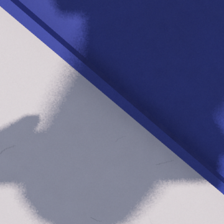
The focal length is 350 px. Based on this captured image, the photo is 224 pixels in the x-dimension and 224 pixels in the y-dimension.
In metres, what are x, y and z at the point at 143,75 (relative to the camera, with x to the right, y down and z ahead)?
(0.021, -0.024, 0.221)

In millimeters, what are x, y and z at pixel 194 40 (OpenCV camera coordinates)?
(51, -44, 209)

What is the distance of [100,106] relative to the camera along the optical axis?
23.7 cm

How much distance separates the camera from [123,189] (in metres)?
0.26

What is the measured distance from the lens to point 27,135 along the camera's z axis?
9.90 inches

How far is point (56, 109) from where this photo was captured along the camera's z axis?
241 mm

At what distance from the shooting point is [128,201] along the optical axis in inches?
10.60

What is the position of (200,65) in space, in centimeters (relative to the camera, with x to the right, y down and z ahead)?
(5.6, -2.9, 21.5)

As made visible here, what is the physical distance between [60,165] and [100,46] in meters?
0.10

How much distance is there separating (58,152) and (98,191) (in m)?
0.04

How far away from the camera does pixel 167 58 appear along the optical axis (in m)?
0.21

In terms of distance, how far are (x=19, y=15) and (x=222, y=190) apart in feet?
0.58

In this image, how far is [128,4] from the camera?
0.20 metres

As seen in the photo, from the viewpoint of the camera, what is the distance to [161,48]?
213 mm

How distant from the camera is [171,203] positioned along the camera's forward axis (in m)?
0.27

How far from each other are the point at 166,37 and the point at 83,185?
128 millimetres
